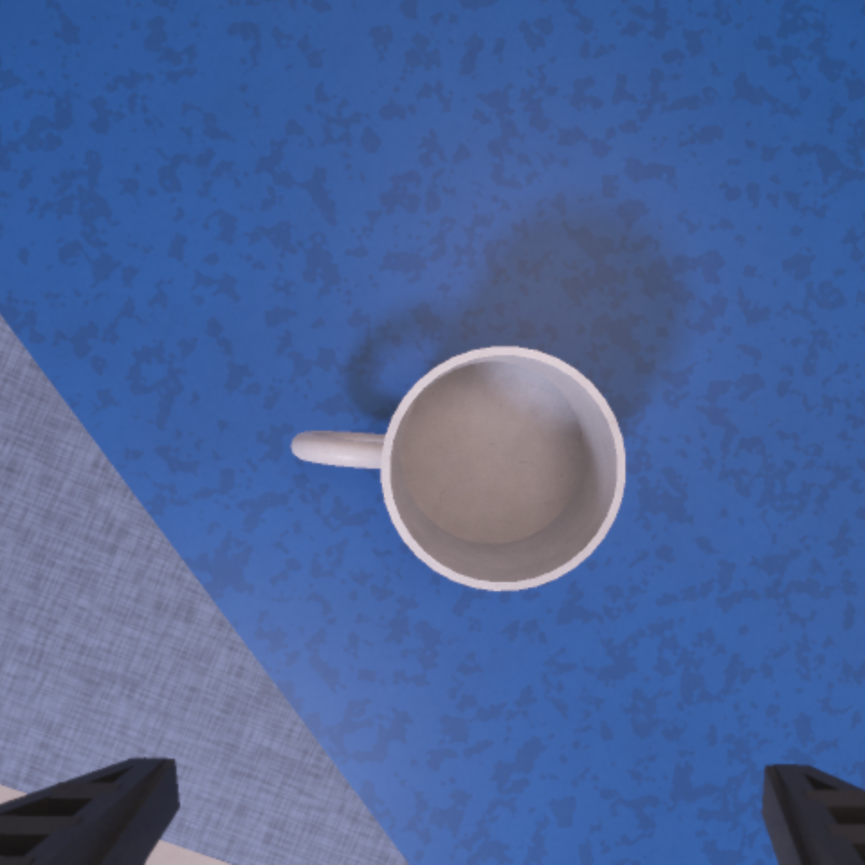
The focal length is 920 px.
Q: Determine the axial distance between the fingertips and the mug. Report lengths in millimeters.
A: roughly 298 millimeters
Q: In gripper-forward terms, how far away is the spot at (478, 355) from the tips? Report lengths in millimeters.
A: roughly 226 millimeters
Q: How far in front of the end effector tip, along its axis, is the spot at (635, 464)? Report lengths in millimeters.
A: roughly 310 millimeters
Q: Is the spot at (635, 464) left or right of the robot hand?
A: right
